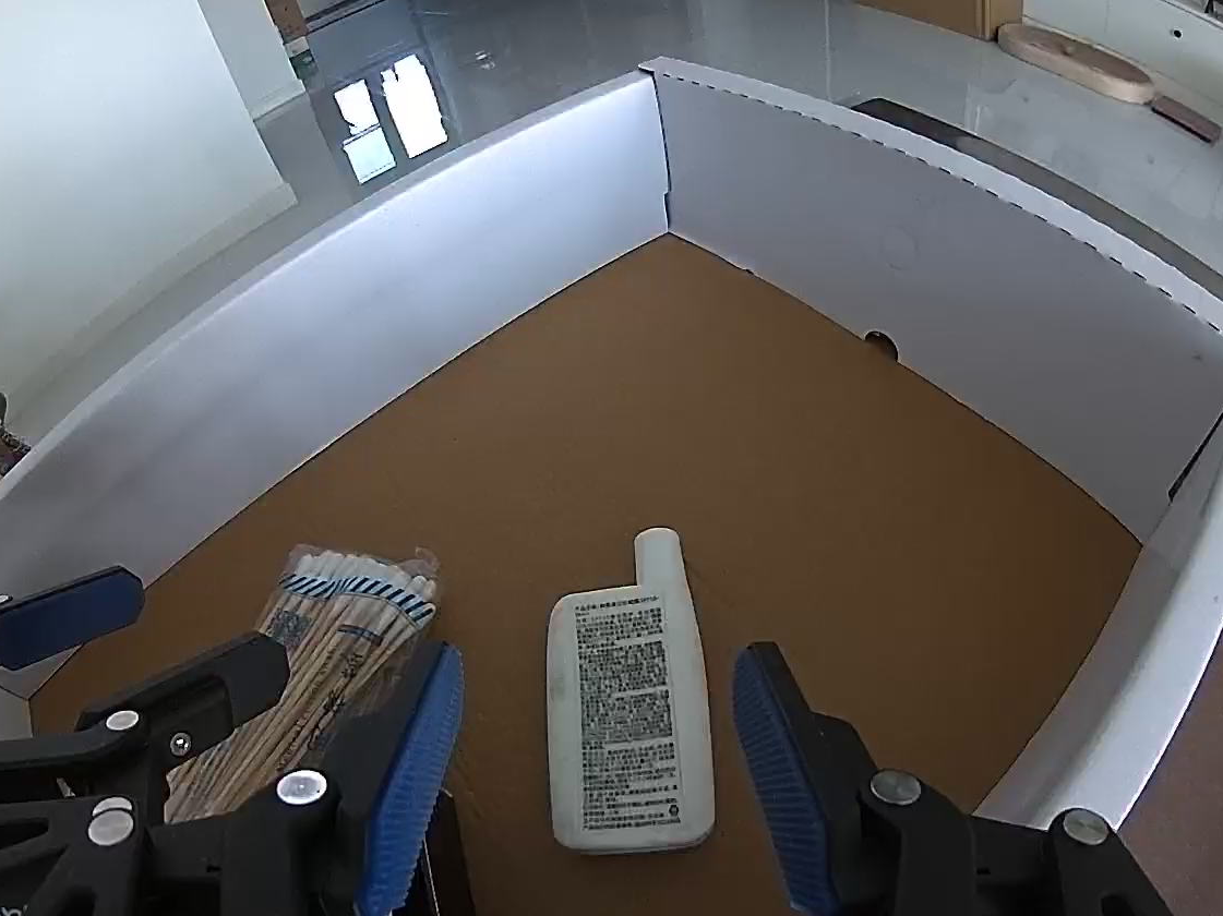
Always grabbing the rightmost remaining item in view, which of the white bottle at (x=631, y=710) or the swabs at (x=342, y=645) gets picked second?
The swabs
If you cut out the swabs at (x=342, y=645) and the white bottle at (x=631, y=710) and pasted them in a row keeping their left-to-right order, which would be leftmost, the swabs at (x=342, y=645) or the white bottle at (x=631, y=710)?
The swabs
